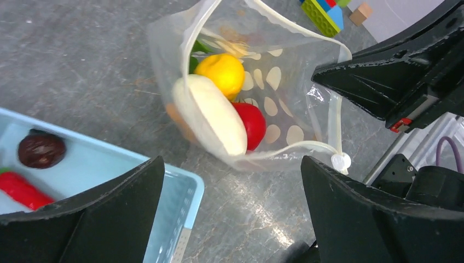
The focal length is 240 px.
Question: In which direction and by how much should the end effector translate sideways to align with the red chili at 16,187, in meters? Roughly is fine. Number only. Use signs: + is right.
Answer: -0.28

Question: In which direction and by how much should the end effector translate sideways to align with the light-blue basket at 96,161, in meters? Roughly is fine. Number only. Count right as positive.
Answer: -0.20

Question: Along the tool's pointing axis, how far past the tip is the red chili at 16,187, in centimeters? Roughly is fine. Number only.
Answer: 6

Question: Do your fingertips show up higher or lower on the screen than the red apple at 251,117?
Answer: lower

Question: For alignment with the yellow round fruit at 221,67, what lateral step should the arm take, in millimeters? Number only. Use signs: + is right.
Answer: -16

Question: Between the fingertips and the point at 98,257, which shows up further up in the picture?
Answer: the fingertips

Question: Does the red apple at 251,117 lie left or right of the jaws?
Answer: right

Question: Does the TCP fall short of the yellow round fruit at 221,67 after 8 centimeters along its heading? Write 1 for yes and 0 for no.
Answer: 1

